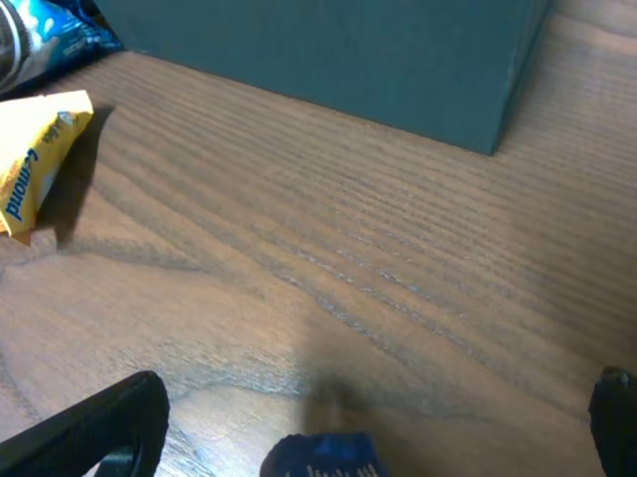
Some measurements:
<question>how much up/down does the arm need to go, in the gripper frame, to face the blue wrapper at x=325, y=465 straight on</question>
<answer>3.2cm down.</answer>
<question>For the next grasp on the blue wrapper at x=325, y=465, shift left or shift right?</question>
<answer>Left.</answer>
